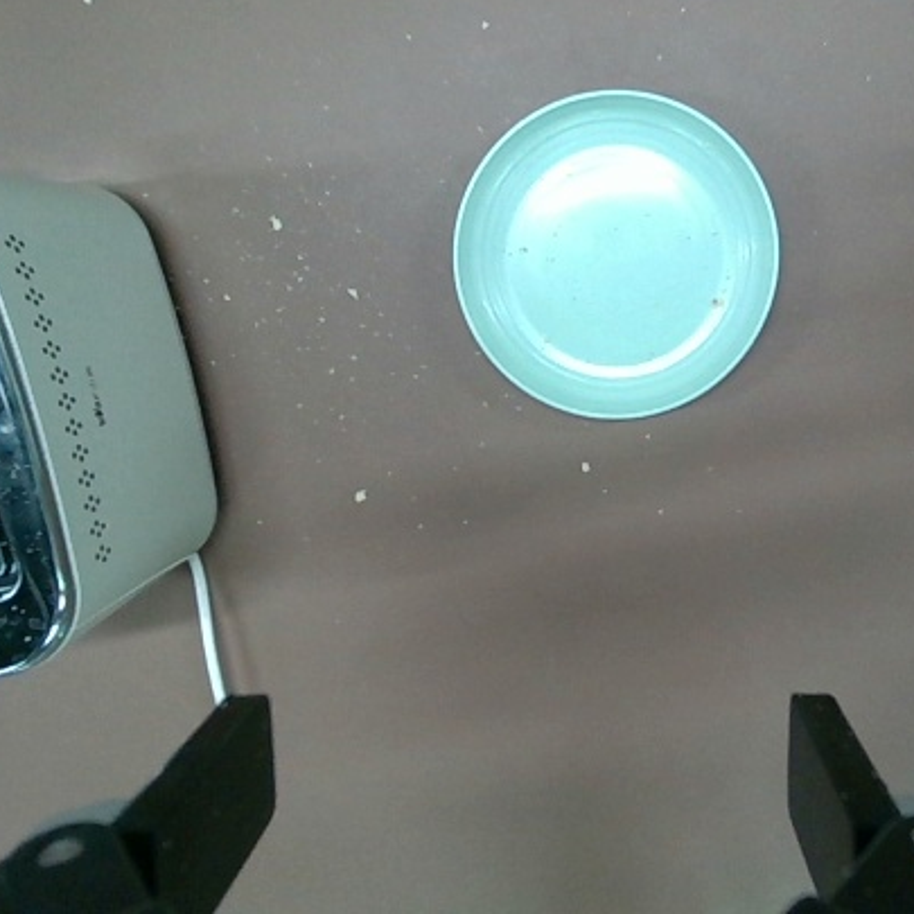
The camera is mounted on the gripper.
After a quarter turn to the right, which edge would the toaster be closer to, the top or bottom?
Top

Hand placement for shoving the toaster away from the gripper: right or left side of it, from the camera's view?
Right

